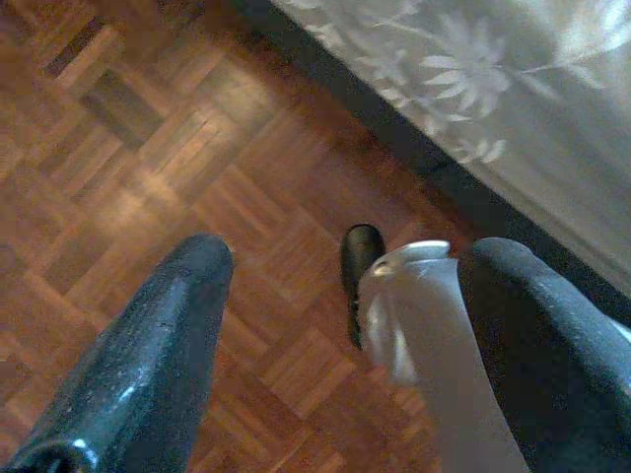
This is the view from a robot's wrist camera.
- is pixel (196, 109) behind pixel (525, 158) depth-wise
Yes or no?
- yes
- I need the actual distance from pixel (239, 402) to pixel (514, 423), not the on-screen one. Answer in a sentence.
- Taking depth into account, pixel (239, 402) and pixel (514, 423) are 66.0 cm apart.
- I'd like the distance from the camera to pixel (29, 362). Answer in a sentence.
- Relative to the camera, pixel (29, 362) sits at a depth of 65.8 cm.
- From where the camera stands, is pixel (514, 423) or pixel (314, 268) closer? Answer in a sentence.
- Pixel (514, 423) and pixel (314, 268) differ in depth, and the closer of them is pixel (514, 423).
- Work out how far pixel (239, 402) is from the camera's viewpoint. Answer in a sentence.
- Along the camera's viewing axis, pixel (239, 402) is 66.7 cm out.
- How far would I have to move to get from pixel (29, 362) to pixel (314, 268) in a straight line? Answer in a sentence.
- Pixel (314, 268) lies at a distance from pixel (29, 362) of about 49.8 cm.
- Quick one: depth of pixel (78, 80)? Answer in a sentence.
- The distance from the camera to pixel (78, 80) comes out to 65.1 cm.
- Pixel (78, 80) from pixel (196, 109), distance? Answer in a sentence.
- The 3D distance between pixel (78, 80) and pixel (196, 109) comes to 20.2 cm.
